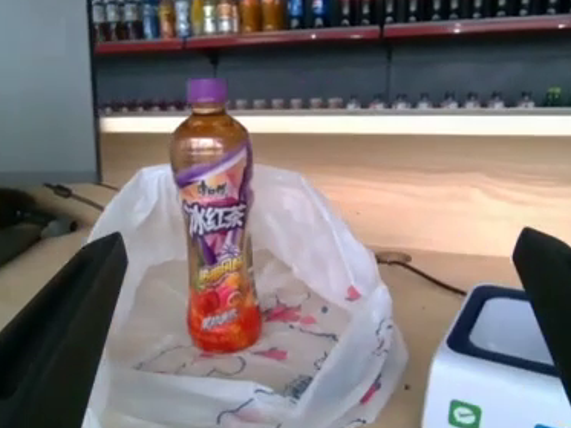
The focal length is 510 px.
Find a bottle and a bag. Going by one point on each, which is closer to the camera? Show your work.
Bottle: at (216, 222), depth ≈ 39.1 cm
Bag: at (305, 405), depth ≈ 33.0 cm
Comparison: 33.0 < 39.1
Closer: bag
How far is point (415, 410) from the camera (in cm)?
35.2
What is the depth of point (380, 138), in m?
0.61
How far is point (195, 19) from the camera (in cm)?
191.8
